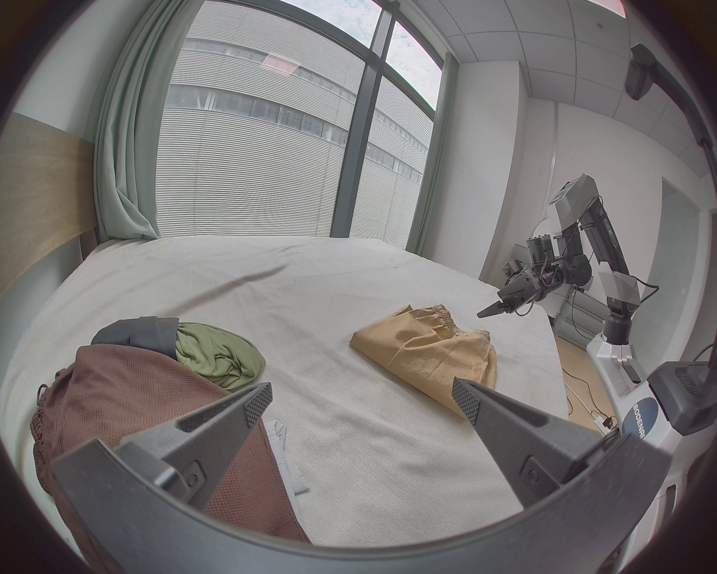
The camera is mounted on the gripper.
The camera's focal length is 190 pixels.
distance camera the spot at pixel (235, 161)
=> 86.2 cm
Need the closer of the spot at pixel (461, 351) and the spot at pixel (224, 280) to the camera.
=> the spot at pixel (461, 351)
Determine the distance from the spot at pixel (235, 161) to the spot at pixel (232, 324).
=> 106.3 cm
depth from camera for the spot at pixel (525, 200)
=> 184.1 cm
